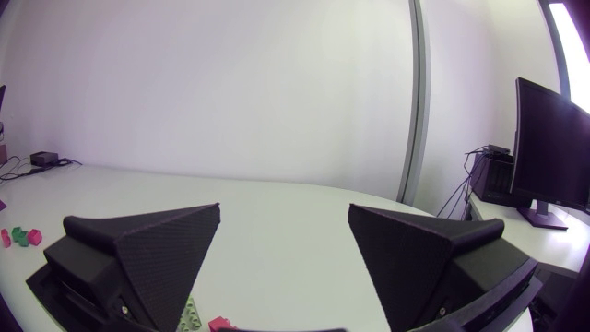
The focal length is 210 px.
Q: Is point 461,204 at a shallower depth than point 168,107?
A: No.
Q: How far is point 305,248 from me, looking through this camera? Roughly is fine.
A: The camera sees point 305,248 at a depth of 0.38 metres.
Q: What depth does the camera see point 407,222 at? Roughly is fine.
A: By my estimate, point 407,222 is 0.06 metres from the camera.
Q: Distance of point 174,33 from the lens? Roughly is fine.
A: From the viewpoint of this photo, point 174,33 is 0.64 metres away.
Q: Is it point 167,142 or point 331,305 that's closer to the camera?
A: The nearer to the camera, of point 167,142 and point 331,305, is point 331,305.
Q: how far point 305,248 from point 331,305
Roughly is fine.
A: The estimated distance from point 331,305 to point 305,248 is 0.15 metres.
